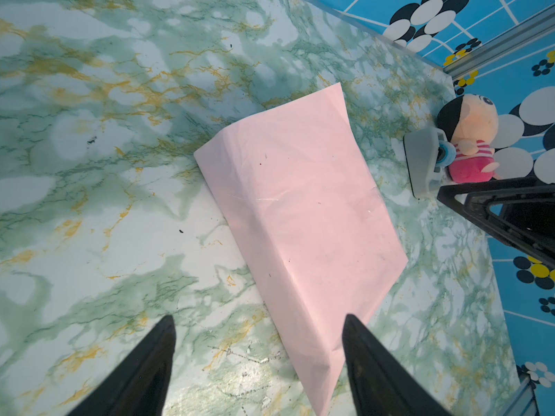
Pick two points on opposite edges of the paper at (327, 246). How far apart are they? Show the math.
Real span ~ 15.4 cm
Endpoints: (255, 280), (389, 217)
Apparent span = sqrt((389 - 255)**2 + (280 - 217)**2) = 148 px
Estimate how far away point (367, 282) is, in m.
0.22
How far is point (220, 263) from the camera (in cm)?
23.9
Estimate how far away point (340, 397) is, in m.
0.28
